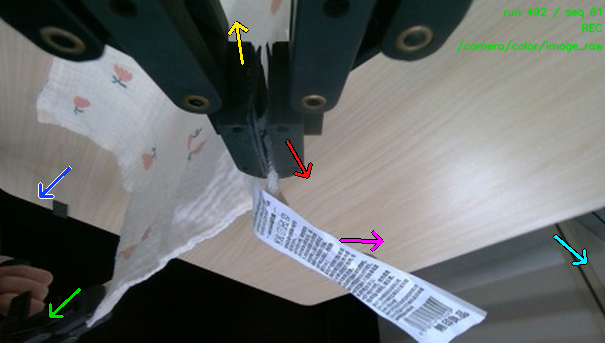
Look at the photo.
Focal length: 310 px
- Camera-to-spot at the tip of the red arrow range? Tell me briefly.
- Close to 36.6 cm.
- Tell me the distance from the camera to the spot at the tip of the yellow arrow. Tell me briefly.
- 23.4 cm or so.
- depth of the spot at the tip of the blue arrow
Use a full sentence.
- The spot at the tip of the blue arrow sits about 46.3 cm away.
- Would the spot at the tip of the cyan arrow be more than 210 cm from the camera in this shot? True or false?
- false
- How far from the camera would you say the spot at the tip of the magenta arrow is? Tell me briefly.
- 45.6 cm, roughly.
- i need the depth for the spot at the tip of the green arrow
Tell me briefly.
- It's about 23.8 cm away.
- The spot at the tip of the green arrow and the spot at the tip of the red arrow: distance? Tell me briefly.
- The distance is about 26.1 cm.
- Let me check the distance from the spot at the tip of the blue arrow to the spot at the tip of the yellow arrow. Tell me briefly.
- Around 44.2 cm.
